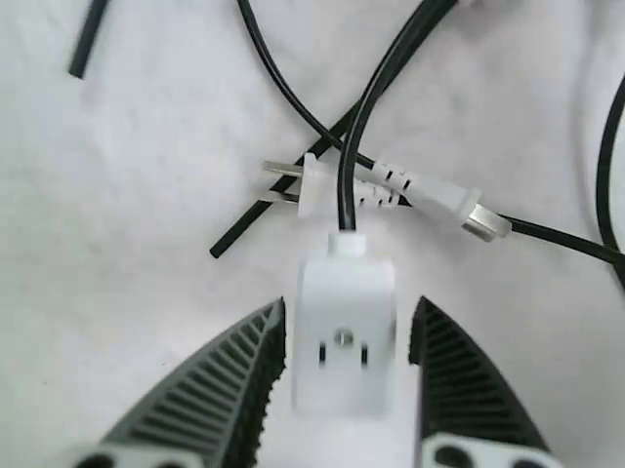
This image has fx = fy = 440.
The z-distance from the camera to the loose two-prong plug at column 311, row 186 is 16.2 cm.
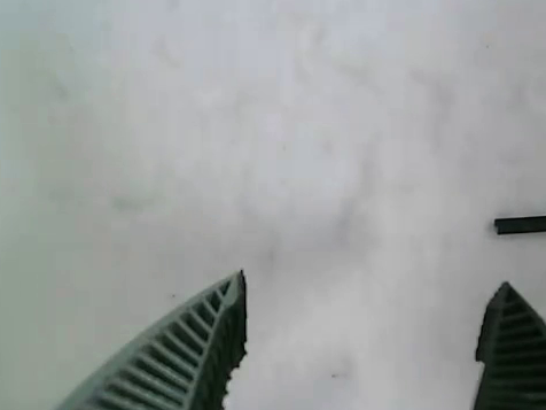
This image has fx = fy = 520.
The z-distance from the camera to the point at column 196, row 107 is 15.8 cm.
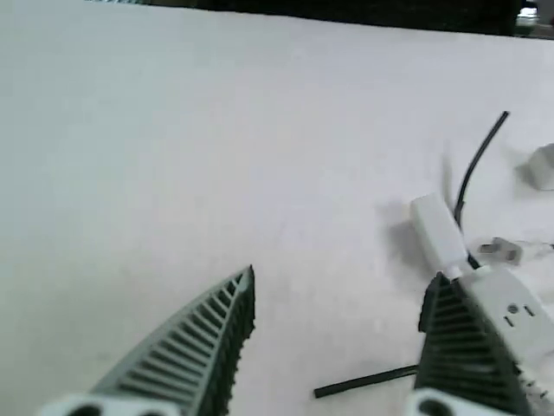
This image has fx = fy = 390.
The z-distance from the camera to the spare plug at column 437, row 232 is 23.4 cm.
